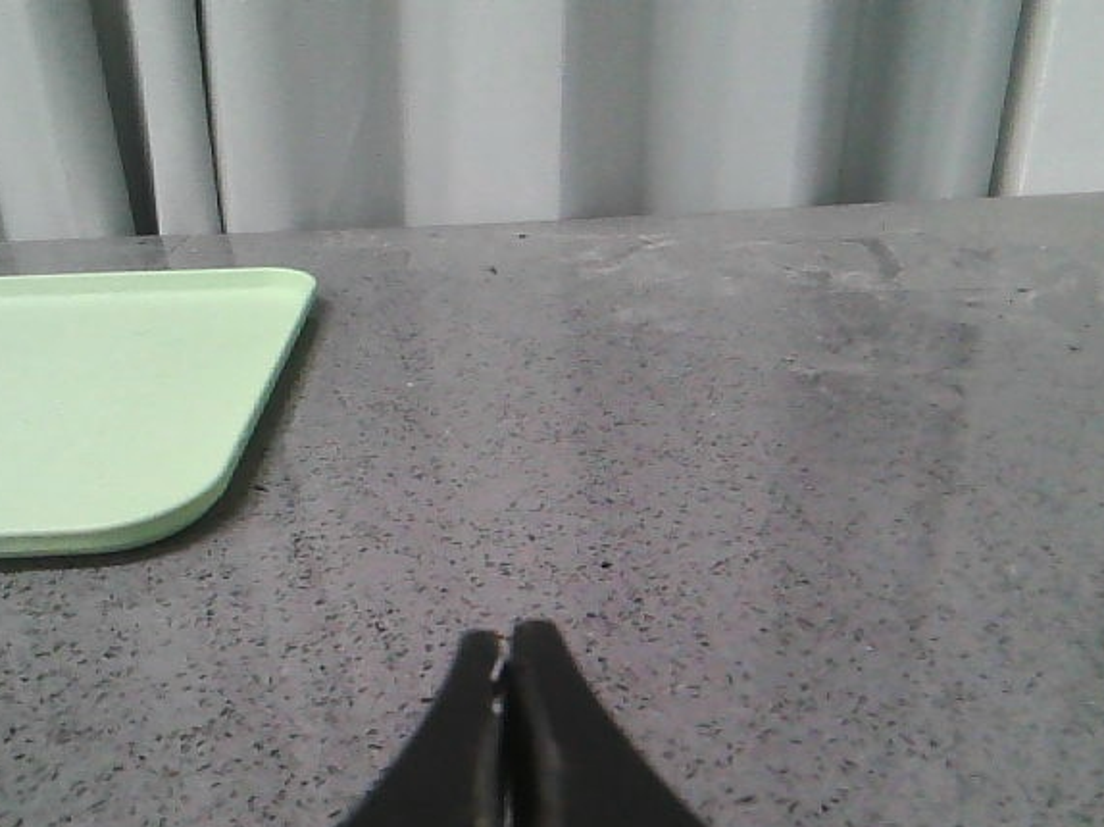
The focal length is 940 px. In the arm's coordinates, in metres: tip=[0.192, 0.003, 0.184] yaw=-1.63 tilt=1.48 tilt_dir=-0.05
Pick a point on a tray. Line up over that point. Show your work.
Tray: at (68, 404)
Going straight down, the gripper lands: below the image
Offset right in the image ≈ -0.191 m
Offset up in the image ≈ 0.263 m
Image right, in the arm's axes = (cos(yaw), sin(yaw)) = (cos(-1.63), sin(-1.63)) = (-0.059, -0.998)
Image up, in the arm's axes = (-sin(yaw), cos(yaw)) = (0.998, -0.059)
Move = offset right × image right + offset up × image up = -0.191 × (-0.059, -0.998) + 0.263 × (0.998, -0.059) = (0.274, 0.175) m
Goal = tip + move = (0.192, 0.003) + (0.274, 0.175) = (0.466, 0.178) m
Length of the move = √(0.274² + 0.175²) = 0.325 m
Already lined up (within 0.02 m)? 0.325 ≥ 0.02, so no
